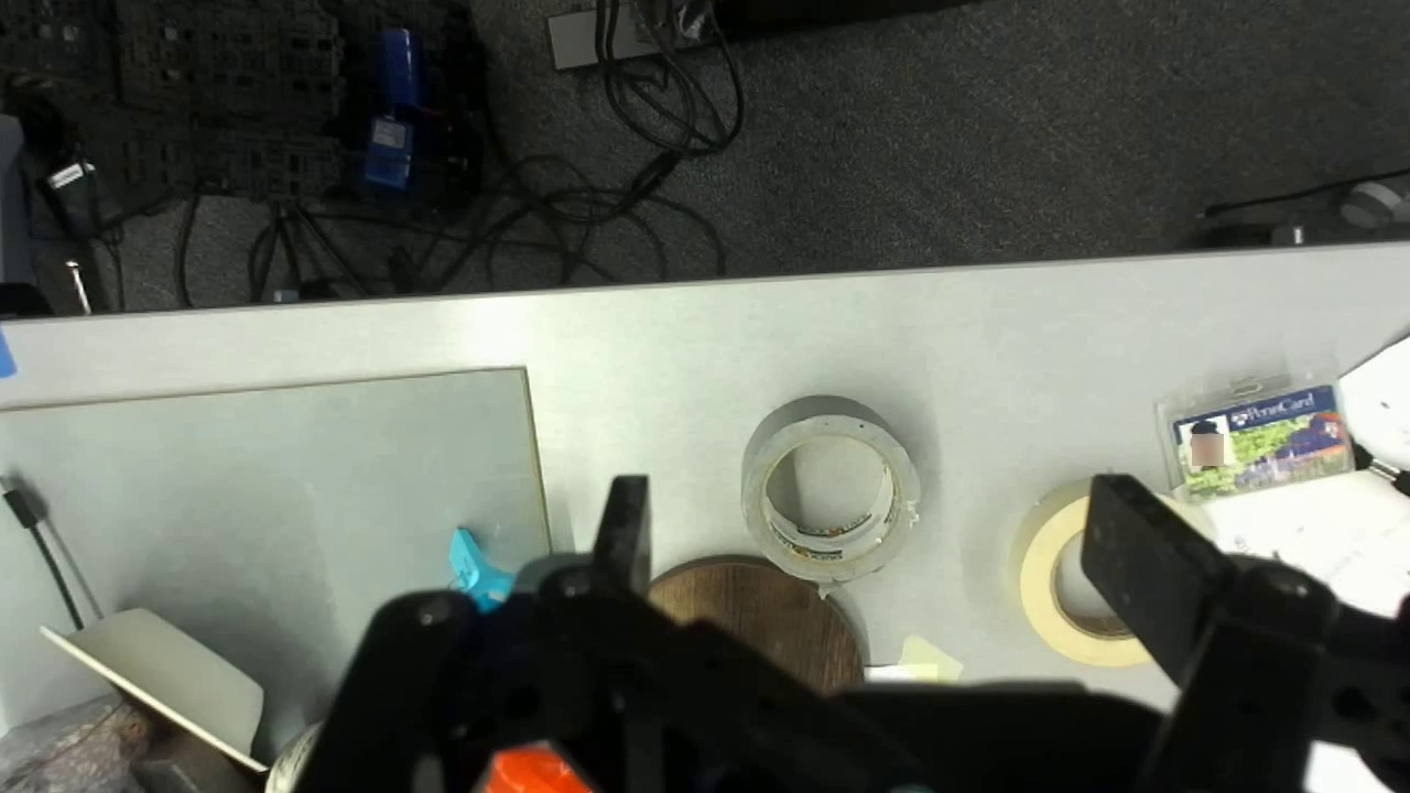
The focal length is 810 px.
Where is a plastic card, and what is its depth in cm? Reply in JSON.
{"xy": [1261, 434], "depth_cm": 48.6}
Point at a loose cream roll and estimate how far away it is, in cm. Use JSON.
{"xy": [1039, 585], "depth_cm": 50.2}
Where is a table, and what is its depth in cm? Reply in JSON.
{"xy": [650, 430], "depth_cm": 52.2}
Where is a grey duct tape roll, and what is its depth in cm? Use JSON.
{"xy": [903, 497], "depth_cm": 46.9}
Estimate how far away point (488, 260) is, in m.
1.300
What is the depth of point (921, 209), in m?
1.255
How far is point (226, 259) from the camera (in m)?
1.316
